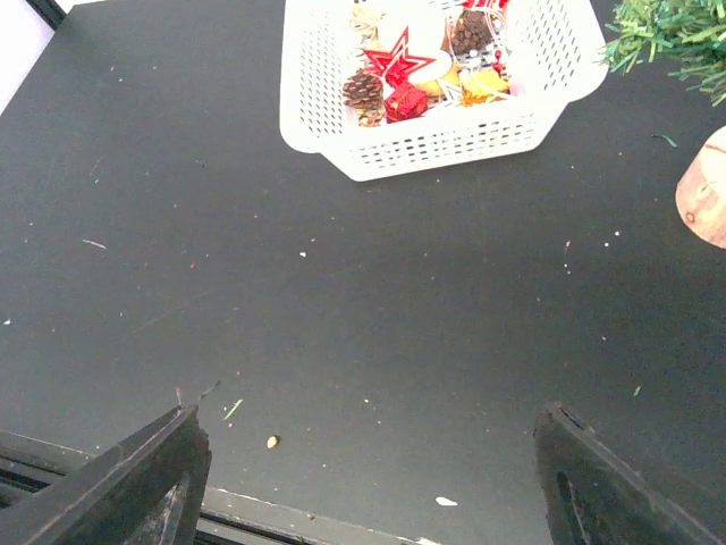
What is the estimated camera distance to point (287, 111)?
0.390 m

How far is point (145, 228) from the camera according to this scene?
51.9cm

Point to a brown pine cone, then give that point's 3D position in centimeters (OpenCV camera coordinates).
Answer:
(363, 87), at (0.6, -20.2, 48.1)

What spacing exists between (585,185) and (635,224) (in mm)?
55

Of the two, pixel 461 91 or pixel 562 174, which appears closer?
pixel 562 174

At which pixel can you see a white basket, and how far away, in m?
(431, 148), 0.397 m

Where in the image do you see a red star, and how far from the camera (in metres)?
[397,63], 0.491 metres

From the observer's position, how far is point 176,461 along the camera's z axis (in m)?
0.080

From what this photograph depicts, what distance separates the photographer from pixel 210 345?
16.94 inches

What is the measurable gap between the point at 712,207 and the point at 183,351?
18.49 inches

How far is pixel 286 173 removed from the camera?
1.642 feet

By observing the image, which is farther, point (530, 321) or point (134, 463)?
point (530, 321)

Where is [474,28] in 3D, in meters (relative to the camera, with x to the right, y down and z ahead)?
(0.122, -0.258, 0.463)

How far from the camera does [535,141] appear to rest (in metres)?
0.407

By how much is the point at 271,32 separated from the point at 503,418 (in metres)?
0.581

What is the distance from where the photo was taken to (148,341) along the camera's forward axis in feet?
1.480

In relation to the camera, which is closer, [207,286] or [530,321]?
[530,321]

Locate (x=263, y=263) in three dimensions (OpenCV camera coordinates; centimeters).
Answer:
(-9.7, -1.0, 45.6)

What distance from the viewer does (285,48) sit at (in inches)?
16.90

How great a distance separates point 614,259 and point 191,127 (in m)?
0.511
